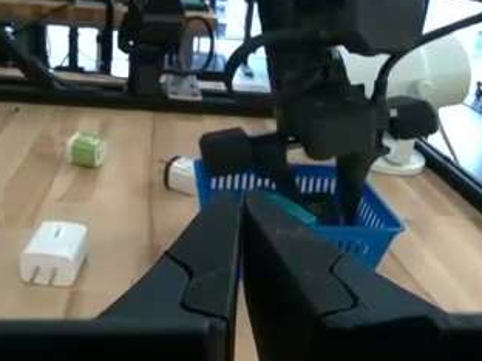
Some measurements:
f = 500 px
Q1. Measured side to side, is the white block at x=53, y=256 larger than 7 cm? Reply YES or NO.
A1. NO

